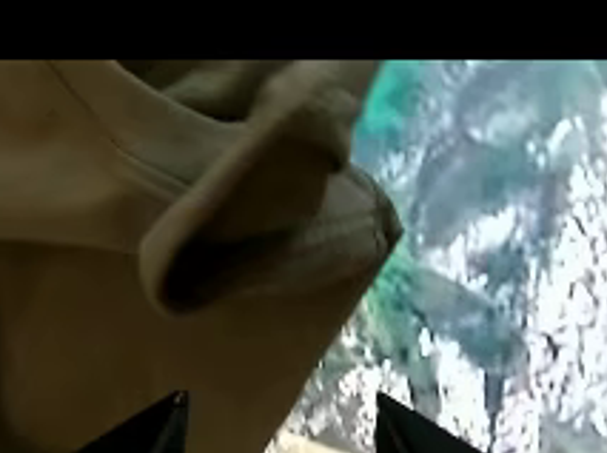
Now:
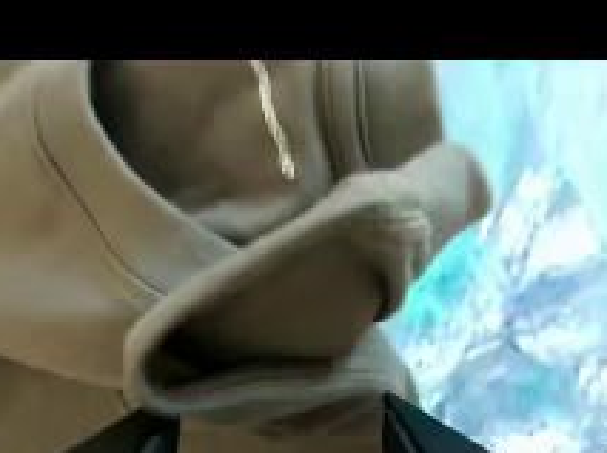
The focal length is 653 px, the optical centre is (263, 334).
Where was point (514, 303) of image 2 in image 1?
[459, 101]
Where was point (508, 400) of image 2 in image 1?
[471, 187]
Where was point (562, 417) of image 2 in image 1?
[519, 190]
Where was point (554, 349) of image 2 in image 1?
[502, 132]
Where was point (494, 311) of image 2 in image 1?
[444, 113]
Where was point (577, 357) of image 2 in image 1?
[522, 134]
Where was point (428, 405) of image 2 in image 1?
[404, 208]
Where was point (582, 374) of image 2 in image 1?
[529, 148]
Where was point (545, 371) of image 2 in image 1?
[498, 154]
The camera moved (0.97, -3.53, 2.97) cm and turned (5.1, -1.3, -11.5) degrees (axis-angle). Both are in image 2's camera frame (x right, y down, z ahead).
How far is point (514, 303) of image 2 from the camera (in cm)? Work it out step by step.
In image 1: (459, 101)
Lens distortion: small
Corrected for the turn = (459, 101) rotated by (-5.1, 1.3, 11.5) degrees = (506, 207)
Shift in y = 207 - 303 = -96 px
Pixels from centre = 207 - 334 = -127 px
Depth = (focal length · move down - pixels from centre · move ahead) / shift = (653 · (-3.53) - (-127) · 2.97) / (-96) = (-2305.09 - (-377.19)) / (-96) = -1927.9 / (-96) = 20.1 cm
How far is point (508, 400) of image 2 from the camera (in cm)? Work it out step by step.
In image 1: (471, 187)
Lens distortion: small
Corrected for the turn = (471, 187) rotated by (-5.1, 1.3, 11.5) degrees = (504, 291)
Shift in y = 291 - 400 = -109 px
Pixels from centre = 291 - 334 = -43 px
Depth = (focal length · move down - pixels from centre · move ahead) / shift = (653 · (-3.53) - (-43) · 2.97) / (-109) = (-2305.09 - (-127.71)) / (-109) = -2177.38 / (-109) = 20.0 cm
